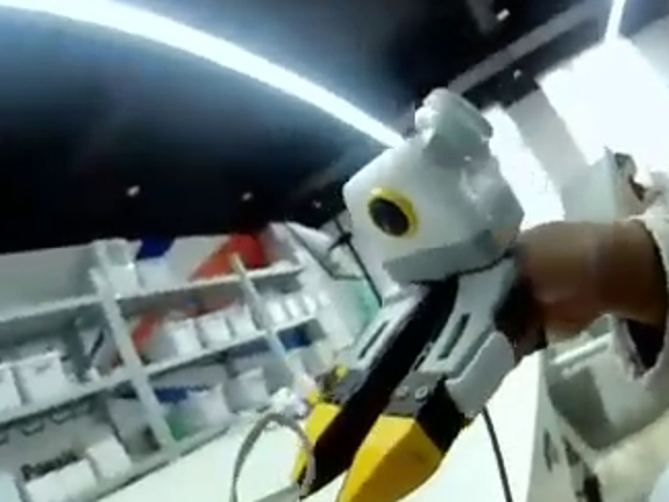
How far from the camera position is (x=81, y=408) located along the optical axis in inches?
104.30

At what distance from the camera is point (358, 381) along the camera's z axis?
0.21 m

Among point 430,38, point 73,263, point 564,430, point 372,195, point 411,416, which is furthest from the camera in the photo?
point 430,38

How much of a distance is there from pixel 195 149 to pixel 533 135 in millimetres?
4658

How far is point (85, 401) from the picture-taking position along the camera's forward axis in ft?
8.87

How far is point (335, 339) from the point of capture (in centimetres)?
538.8

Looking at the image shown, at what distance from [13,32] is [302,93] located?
2.15 metres

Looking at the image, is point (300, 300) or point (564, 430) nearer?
point (564, 430)

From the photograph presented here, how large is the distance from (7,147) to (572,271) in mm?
2864

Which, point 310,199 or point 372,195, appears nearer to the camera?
point 372,195

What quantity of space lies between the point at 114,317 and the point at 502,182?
2.82 metres

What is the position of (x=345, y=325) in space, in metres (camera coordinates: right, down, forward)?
(0.156, 0.968, 5.740)

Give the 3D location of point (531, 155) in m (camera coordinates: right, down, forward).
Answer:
(2.845, -1.445, 5.716)

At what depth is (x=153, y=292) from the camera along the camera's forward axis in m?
3.03

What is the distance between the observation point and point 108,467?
7.395 feet

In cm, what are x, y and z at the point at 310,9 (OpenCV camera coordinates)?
(-5.8, -175.0, 282.2)

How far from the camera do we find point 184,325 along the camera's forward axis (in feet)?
10.38

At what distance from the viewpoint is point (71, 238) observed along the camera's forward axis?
3255mm

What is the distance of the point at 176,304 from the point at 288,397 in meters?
2.77

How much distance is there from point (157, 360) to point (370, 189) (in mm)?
3226

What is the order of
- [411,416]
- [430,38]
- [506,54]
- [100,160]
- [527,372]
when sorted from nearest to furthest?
[411,416], [527,372], [100,160], [430,38], [506,54]

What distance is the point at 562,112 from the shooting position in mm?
5458

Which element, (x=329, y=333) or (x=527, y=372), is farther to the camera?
(x=329, y=333)
